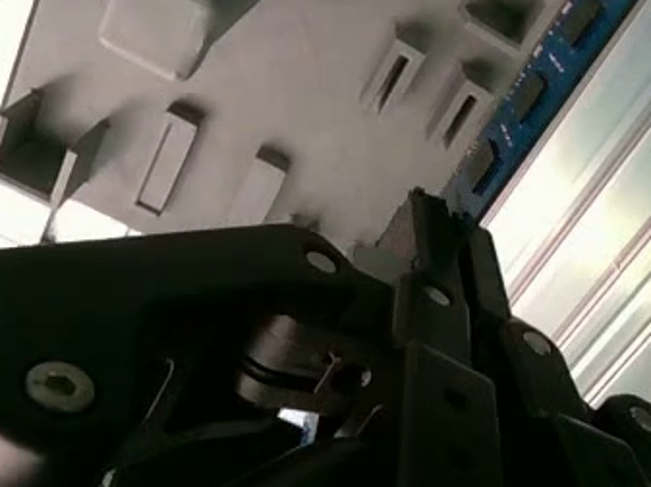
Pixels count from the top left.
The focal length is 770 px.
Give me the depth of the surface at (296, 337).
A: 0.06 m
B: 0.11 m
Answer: B: 0.11 m
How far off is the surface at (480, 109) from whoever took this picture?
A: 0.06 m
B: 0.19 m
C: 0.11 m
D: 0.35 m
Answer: D: 0.35 m
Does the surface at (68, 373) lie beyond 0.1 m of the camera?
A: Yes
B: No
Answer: B: No
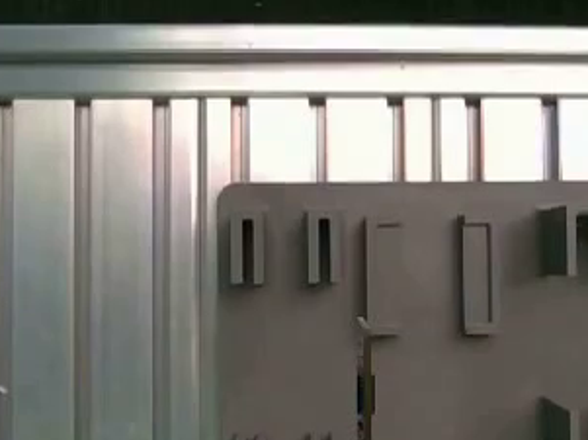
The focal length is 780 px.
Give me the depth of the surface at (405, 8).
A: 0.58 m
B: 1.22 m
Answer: B: 1.22 m
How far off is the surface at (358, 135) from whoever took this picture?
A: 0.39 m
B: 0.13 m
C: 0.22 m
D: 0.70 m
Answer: A: 0.39 m
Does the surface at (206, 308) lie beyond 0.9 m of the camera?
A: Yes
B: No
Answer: B: No
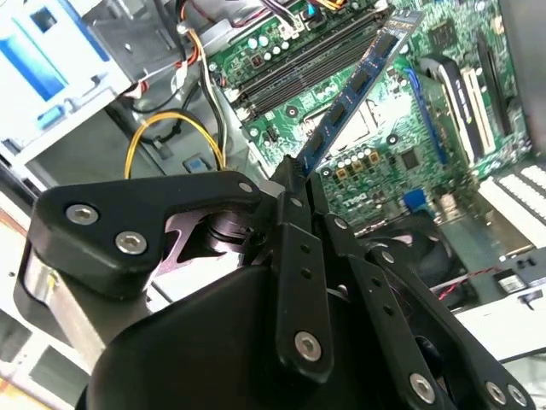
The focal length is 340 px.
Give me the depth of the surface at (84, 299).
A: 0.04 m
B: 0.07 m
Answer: B: 0.07 m
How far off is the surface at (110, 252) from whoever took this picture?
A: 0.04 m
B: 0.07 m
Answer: B: 0.07 m
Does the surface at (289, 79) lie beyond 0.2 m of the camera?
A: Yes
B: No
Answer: A: Yes
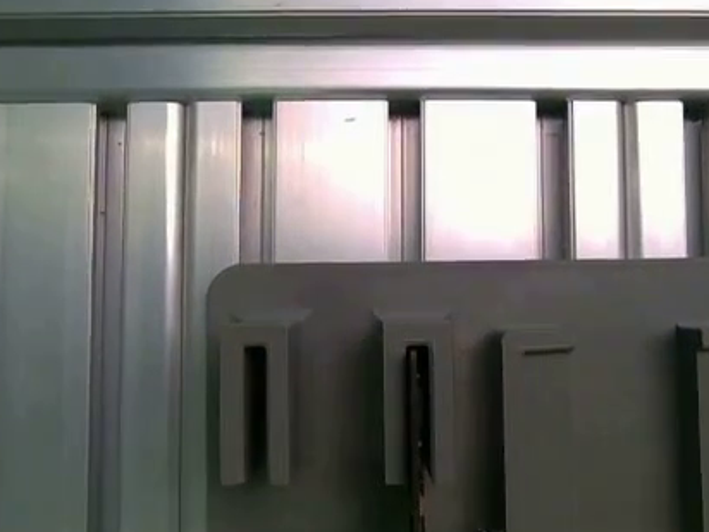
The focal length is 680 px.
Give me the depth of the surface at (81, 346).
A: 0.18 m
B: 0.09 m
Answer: A: 0.18 m
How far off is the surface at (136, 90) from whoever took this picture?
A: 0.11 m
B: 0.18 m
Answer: B: 0.18 m
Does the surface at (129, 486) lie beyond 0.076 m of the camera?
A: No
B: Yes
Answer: B: Yes
